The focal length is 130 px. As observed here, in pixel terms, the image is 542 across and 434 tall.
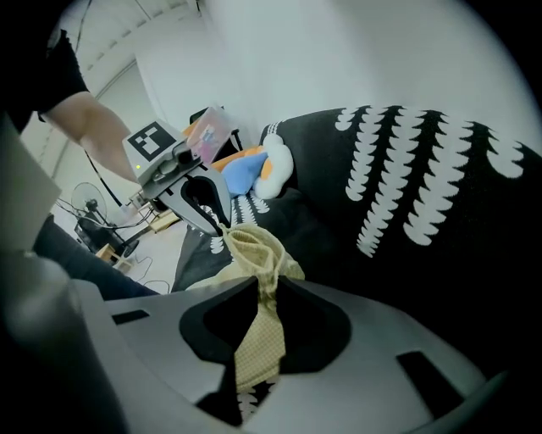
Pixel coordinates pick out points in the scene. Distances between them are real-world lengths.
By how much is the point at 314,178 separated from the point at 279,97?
54.3cm

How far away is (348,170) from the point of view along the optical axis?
0.746 feet

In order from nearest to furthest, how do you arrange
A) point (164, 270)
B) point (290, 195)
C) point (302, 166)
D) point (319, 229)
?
point (319, 229)
point (302, 166)
point (290, 195)
point (164, 270)

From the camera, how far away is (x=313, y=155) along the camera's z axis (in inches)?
13.18

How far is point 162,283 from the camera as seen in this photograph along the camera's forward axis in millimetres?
907

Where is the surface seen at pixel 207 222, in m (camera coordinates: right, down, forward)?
(-0.081, 0.010, 0.155)

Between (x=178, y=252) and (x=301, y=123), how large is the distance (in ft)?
4.986

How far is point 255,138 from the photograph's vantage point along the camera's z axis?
59.08 inches

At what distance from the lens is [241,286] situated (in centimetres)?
8.3

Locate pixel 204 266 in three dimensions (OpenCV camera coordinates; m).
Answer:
(-0.204, 0.160, 0.351)

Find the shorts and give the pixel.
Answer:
(254, 251)

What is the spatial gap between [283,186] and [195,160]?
0.385 m

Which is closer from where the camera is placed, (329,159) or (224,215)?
(224,215)

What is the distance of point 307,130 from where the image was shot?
0.335m

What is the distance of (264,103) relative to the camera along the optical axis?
0.746m

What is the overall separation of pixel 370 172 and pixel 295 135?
327mm

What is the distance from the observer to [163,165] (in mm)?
144

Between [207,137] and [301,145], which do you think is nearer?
[301,145]
